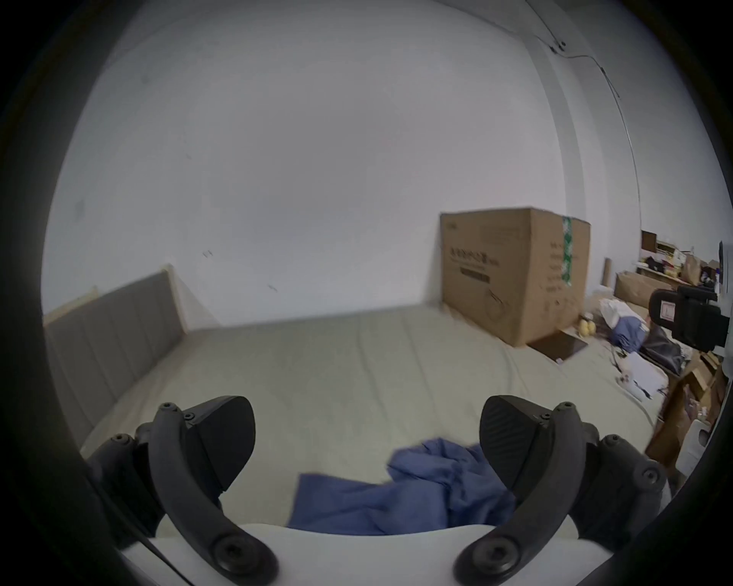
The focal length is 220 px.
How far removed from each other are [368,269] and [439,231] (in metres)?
0.46

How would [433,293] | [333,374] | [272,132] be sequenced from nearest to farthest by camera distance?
[333,374]
[272,132]
[433,293]

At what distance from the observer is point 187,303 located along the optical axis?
93.2 centimetres

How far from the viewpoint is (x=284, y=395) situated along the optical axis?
0.53m

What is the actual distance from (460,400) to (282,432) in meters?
0.43

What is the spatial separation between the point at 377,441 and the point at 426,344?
441 millimetres

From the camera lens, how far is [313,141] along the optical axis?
2.844 feet

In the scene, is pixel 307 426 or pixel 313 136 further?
pixel 313 136

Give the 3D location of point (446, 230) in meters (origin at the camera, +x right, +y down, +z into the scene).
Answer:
(0.426, -0.340, 1.081)

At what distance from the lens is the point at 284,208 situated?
936mm

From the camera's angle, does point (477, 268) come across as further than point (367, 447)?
Yes

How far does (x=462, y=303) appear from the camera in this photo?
1.01m

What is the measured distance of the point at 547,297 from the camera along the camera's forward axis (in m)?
0.63

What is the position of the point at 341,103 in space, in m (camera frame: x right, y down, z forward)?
(-0.130, -0.981, 0.825)

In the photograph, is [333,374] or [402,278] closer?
[333,374]

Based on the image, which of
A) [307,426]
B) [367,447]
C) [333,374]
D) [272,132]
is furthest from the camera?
[272,132]

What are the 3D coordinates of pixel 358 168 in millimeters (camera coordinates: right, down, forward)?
(-42, -622, 952)

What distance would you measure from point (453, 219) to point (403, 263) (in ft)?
1.16

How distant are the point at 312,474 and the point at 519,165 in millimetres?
1903

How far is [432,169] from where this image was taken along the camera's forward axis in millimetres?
1025

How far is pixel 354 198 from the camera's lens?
99.4cm

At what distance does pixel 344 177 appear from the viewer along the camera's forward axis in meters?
0.95

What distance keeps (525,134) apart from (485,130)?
45.7cm
